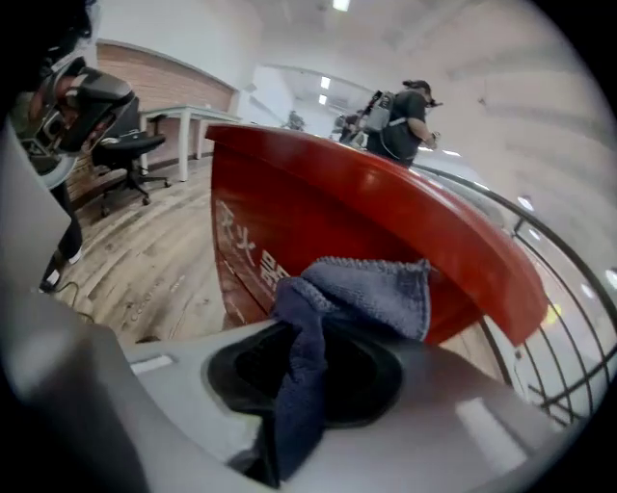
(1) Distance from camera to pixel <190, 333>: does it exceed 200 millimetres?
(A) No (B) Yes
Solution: B
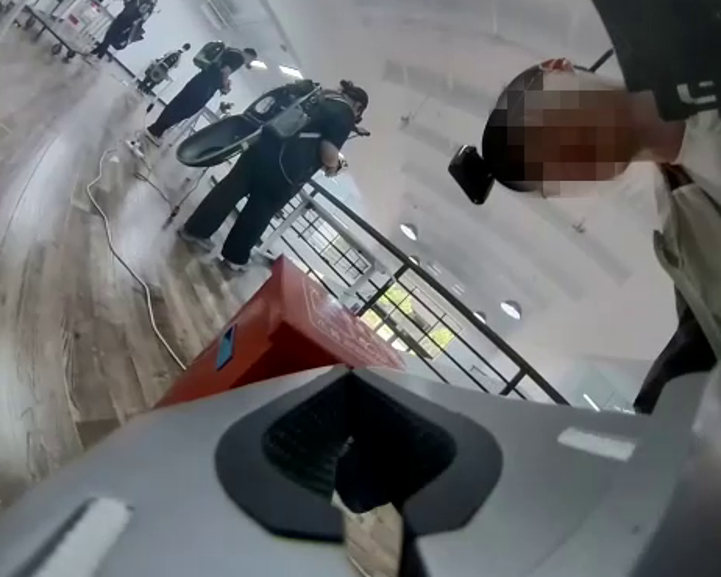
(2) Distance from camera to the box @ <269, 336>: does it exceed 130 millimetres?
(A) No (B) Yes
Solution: B
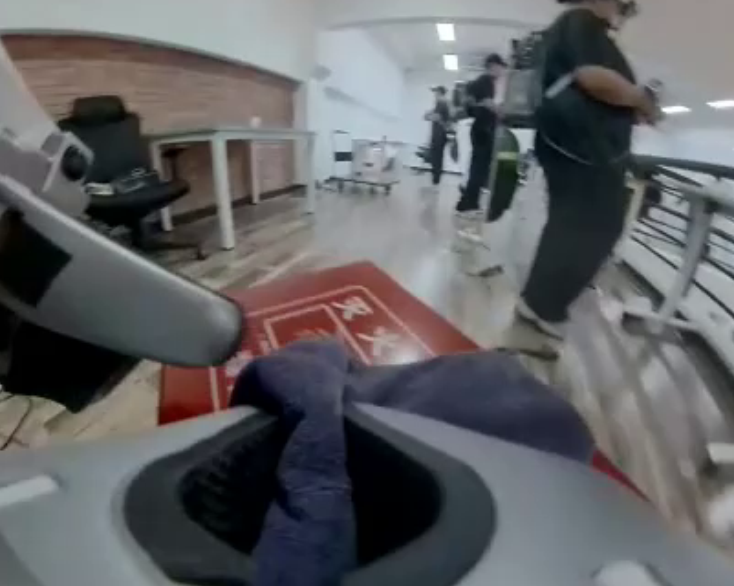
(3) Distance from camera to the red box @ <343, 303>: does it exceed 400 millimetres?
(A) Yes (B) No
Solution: B
